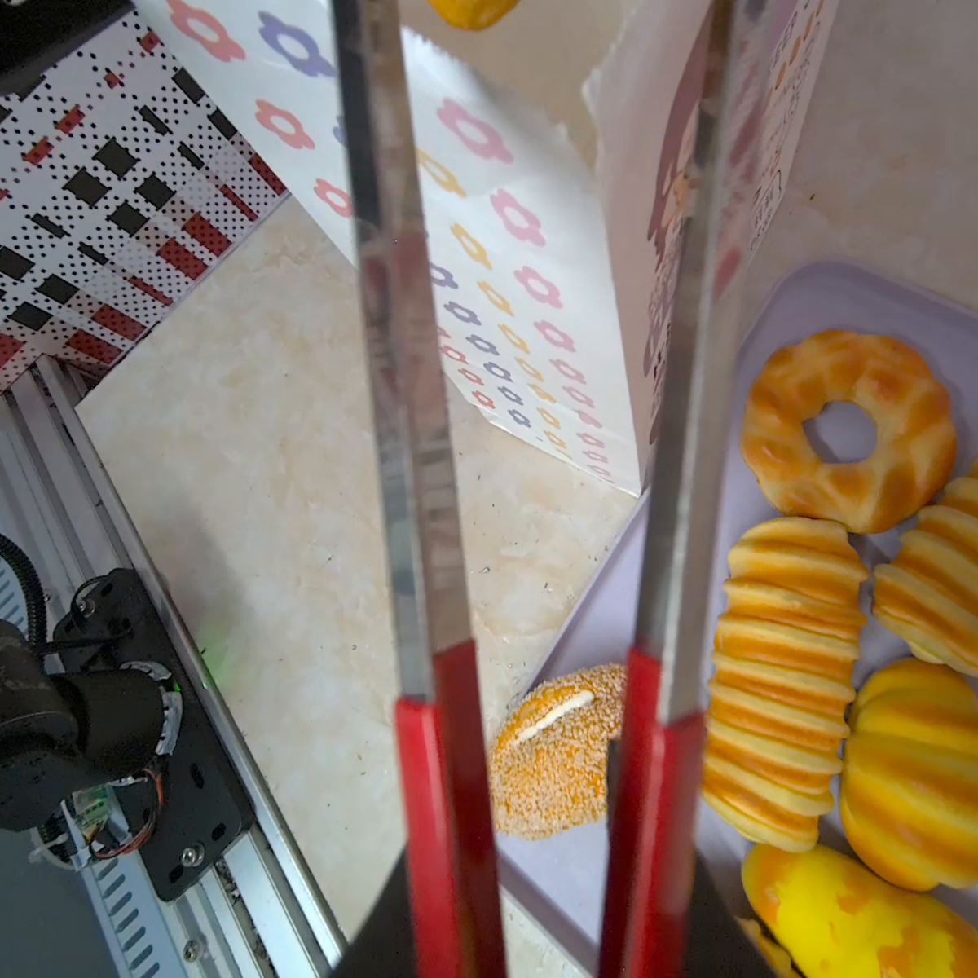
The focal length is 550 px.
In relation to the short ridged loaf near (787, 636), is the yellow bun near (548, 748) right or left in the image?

left

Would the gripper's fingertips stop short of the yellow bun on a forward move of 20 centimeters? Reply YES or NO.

NO

